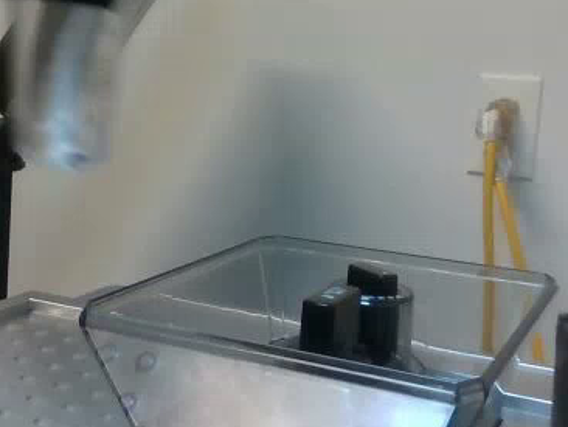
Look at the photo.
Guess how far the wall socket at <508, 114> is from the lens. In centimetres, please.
Depth: 112.7 centimetres.
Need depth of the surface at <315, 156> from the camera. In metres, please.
I'd estimate 1.258 metres.
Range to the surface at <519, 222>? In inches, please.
I'd estimate 45.2 inches.
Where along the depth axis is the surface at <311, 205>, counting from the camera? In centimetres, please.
127.0 centimetres.
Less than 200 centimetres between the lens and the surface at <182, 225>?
yep
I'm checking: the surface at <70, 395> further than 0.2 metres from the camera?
yep
